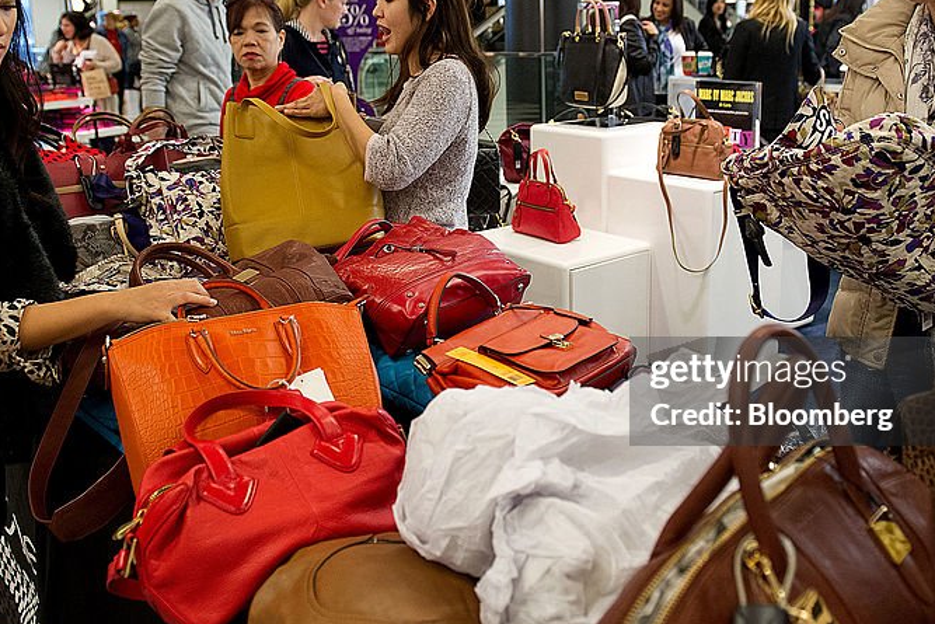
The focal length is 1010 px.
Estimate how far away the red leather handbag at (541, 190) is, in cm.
360.0
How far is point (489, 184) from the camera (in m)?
3.752
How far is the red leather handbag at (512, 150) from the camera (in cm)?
464.8
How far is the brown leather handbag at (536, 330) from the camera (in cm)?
175.1
